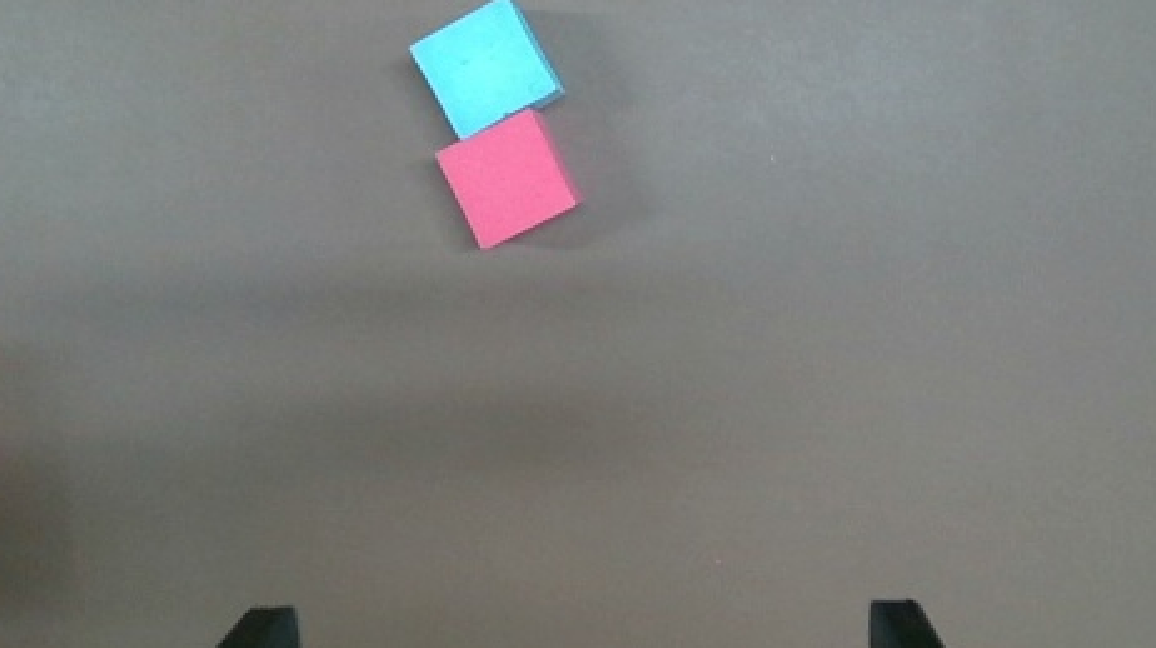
Query: What is the depth value of the loose red-pink cube @ 506,178 (inches)? No need to be exact. Write numbers in words.
Result: twenty-one inches
Query: Is the width of the loose red-pink cube @ 506,178 above 1 inch?
Result: yes
Query: What's the depth to the light blue cube @ 484,66 (inches)? No need to be exact. Write numbers in words.
Result: twenty-one inches
